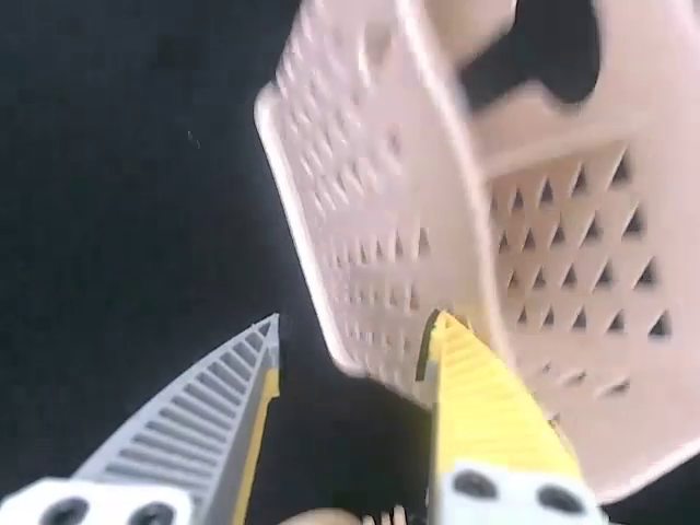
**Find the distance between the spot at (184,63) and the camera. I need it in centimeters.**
24.2 cm.

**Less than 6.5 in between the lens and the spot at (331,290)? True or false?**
False.

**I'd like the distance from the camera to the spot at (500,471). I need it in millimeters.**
79 mm.

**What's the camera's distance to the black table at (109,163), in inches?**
9.3 in.

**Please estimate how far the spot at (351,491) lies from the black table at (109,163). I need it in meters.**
0.201 m.

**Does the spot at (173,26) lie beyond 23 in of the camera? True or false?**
False.

